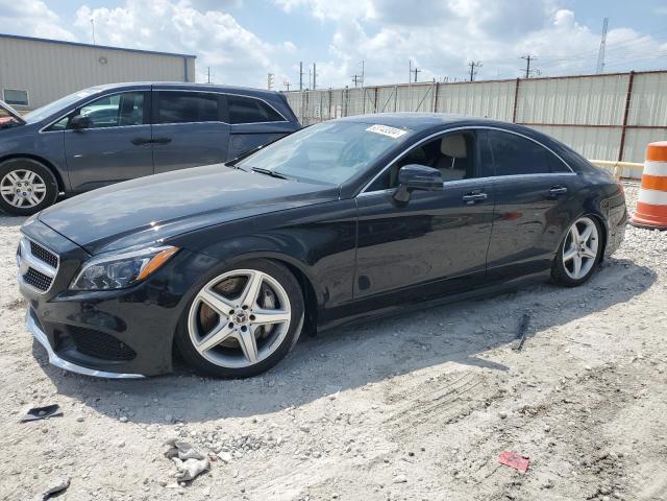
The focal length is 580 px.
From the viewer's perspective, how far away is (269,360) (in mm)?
3369

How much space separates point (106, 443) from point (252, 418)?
691 millimetres

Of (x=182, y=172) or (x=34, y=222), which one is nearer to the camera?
(x=34, y=222)

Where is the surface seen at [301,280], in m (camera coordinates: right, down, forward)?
(-0.19, 0.18, 3.51)

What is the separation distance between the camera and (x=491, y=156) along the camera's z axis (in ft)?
14.8

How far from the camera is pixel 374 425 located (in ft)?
9.61

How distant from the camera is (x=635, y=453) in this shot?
2.79 meters

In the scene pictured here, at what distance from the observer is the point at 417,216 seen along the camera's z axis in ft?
12.8

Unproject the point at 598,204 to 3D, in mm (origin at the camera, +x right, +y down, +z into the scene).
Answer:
(2336, -408, 5137)

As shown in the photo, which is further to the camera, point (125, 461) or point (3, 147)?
point (3, 147)

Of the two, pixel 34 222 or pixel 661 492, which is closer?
pixel 661 492

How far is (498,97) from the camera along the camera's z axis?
67.9 ft

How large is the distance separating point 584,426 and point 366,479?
1.25 meters

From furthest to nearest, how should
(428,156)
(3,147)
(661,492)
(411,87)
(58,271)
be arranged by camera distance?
(411,87)
(3,147)
(428,156)
(58,271)
(661,492)

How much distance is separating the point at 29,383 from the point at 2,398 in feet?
0.54

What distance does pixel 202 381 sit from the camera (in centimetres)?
326

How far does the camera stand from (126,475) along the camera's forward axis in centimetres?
247

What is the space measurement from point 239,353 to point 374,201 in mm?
1265

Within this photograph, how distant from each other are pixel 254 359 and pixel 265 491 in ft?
3.24

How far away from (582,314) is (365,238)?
2067 mm

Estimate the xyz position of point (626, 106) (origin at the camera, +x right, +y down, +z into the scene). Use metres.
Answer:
(8.61, -4.20, 17.11)

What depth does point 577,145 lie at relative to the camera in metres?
18.9

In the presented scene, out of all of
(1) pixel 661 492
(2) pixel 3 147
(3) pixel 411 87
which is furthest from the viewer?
(3) pixel 411 87
